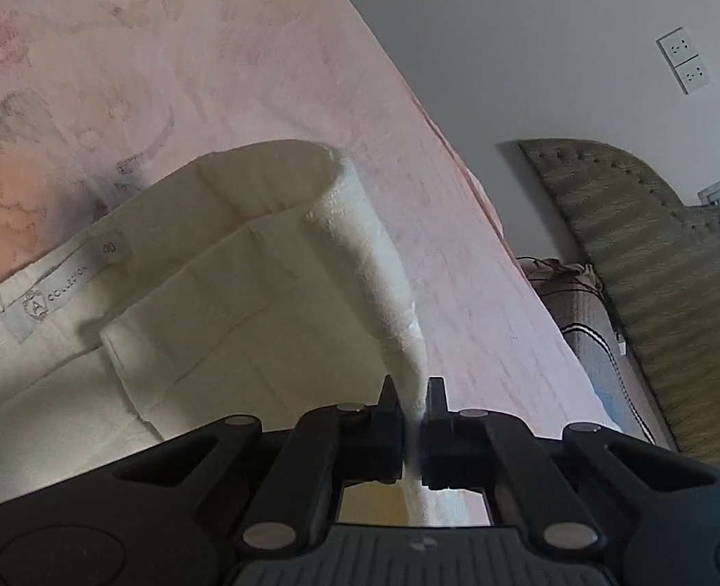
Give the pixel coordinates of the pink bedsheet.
(208, 34)
